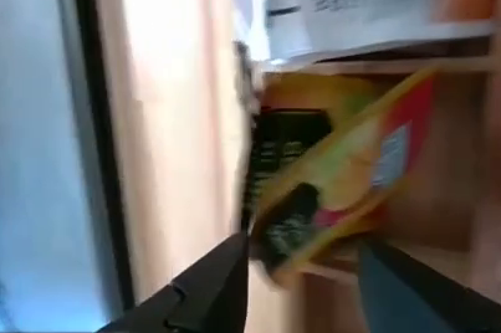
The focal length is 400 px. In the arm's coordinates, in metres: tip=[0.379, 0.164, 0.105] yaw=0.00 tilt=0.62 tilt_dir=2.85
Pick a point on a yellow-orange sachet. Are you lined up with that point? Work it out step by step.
Yellow-orange sachet: pixel (340, 183)
Spot straight below the gripper: (348, 234)
Gap right in the picture ≈ -0.002 m
Gap up in the picture ≈ 0.017 m
Picture right, in the arm's axes = (cos(yaw), sin(yaw)) = (cos(0.00), sin(0.00)) = (1.000, 0.000)
Picture up, in the arm's axes = (-sin(yaw), cos(yaw)) = (0.000, 1.000)
Move = gap right × picture right + gap up × picture up = -0.002 × (1.000, 0.000) + 0.017 × (0.000, 1.000) = (-0.002, 0.017) m
New position = tip + move = (0.379, 0.164) + (-0.002, 0.017) = (0.377, 0.181) m
Length of the move = √((-0.002)² + 0.017²) = 0.017 m
Lined up (within 0.02 m)? 0.017 < 0.02, so yes
